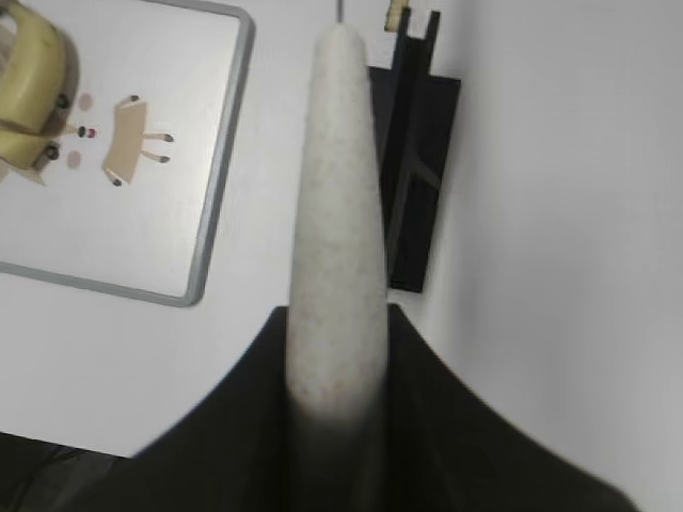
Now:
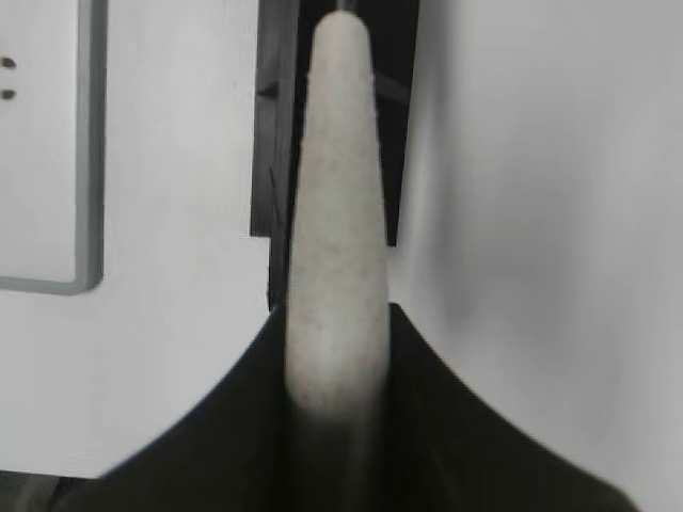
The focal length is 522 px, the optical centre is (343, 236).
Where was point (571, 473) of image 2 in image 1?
on the gripper
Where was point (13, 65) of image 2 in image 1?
[171, 140]
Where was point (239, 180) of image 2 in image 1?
hidden
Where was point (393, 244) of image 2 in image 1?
[418, 291]
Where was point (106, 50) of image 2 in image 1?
[234, 137]
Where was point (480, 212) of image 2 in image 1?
[487, 274]
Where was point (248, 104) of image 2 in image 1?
hidden
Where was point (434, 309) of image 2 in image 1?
[448, 345]
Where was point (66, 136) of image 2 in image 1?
[198, 191]
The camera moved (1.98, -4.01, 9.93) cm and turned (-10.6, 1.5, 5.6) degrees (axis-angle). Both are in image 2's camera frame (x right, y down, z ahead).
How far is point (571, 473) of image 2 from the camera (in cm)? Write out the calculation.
In image 1: it moves with the camera, so can't triangulate
Estimated depth ≈ 6.1 cm
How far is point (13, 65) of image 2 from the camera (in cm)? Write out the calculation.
In image 1: (171, 140)
Lens distortion: small
Corrected for the turn = (171, 140) rotated by (10.6, -1.5, -5.6) degrees = (133, 54)
Disparity in x = 133 - 13 = 120 px
Pixels from centre = 133 - 343 = -210 px
Depth = (focal length · move right - pixels from centre · move ahead) / disparity = (522 · 1.98 - (-210) · 9.93) / 120 = (1033.56 - (-2085.3)) / 120 = 3118.86 / 120 = 26.0 cm
